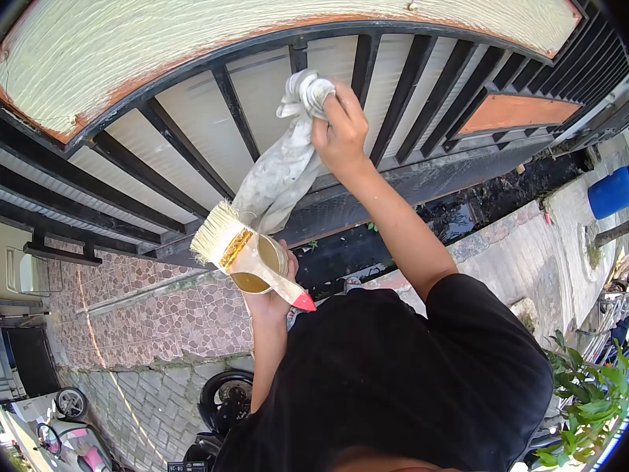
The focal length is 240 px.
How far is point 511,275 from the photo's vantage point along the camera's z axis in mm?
1419

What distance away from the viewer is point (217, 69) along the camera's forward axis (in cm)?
20.9

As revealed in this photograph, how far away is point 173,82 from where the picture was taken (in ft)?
0.638

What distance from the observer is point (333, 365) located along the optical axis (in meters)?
0.278

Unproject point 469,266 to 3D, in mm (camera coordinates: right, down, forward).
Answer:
(1121, 215, 1482)

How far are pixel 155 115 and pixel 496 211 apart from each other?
2.475 m

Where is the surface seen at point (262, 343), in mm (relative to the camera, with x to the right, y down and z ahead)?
(-93, 194, 401)

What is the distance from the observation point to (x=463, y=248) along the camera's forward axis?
4.894 feet

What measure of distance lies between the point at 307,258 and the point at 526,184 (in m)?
2.532

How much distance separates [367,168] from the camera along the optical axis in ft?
1.145

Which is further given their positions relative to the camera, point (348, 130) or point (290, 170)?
point (290, 170)

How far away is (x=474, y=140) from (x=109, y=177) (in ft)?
3.608

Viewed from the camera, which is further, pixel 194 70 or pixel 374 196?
pixel 374 196

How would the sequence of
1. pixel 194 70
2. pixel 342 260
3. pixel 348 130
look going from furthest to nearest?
pixel 342 260 → pixel 348 130 → pixel 194 70

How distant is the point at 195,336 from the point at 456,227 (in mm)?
2200

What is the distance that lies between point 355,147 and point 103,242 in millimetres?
672

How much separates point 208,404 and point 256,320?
1154 millimetres

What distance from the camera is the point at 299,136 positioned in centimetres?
32.5

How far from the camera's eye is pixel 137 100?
18.9 centimetres

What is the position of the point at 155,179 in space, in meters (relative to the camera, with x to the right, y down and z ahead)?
(-0.301, -0.107, 0.379)

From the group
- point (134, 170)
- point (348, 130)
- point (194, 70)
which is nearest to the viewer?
point (194, 70)

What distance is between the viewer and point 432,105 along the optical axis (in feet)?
1.411
